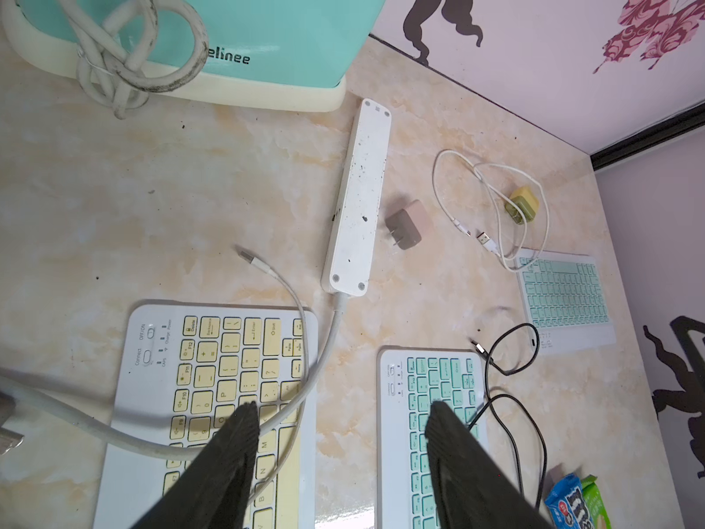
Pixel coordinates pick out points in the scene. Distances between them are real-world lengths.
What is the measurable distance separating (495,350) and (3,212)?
1.624ft

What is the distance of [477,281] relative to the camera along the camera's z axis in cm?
41.5

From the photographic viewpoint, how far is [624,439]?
50.6 cm

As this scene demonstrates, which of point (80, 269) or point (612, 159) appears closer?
point (80, 269)

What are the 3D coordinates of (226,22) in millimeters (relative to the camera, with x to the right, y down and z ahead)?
(-95, -169, 210)

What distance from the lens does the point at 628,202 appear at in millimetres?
721

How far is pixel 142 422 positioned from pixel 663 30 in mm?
832

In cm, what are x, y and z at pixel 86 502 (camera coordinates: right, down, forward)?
(-16.8, 14.1, 18.4)

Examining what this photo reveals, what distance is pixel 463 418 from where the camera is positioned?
1.134 feet

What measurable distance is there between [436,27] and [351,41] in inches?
11.00

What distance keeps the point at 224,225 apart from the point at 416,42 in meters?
0.428

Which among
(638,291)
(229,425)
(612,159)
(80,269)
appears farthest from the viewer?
(612,159)

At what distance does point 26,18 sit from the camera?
0.596ft

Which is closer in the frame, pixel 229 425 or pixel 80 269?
pixel 229 425

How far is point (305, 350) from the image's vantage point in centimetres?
27.0

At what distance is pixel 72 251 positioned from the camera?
20.3 centimetres

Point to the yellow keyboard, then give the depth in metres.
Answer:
(223, 361), 0.235 metres

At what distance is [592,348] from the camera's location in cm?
51.9
